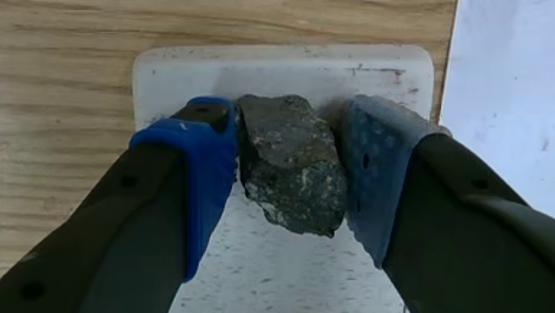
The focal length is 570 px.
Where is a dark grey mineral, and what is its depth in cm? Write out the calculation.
Location: (293, 176)
Opposite edges: (239, 166), (340, 164)
Apparent size = sqrt((340 - 239)^2 + (166 - 164)^2) = 101 px
Actual size ≈ 2.2 cm
Distance from the camera = focal length * actual size / apparent size = 570 * 2.2 / 101 = 12.4 cm
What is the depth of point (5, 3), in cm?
12.0
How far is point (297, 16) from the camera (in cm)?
12.1
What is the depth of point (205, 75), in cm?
11.4
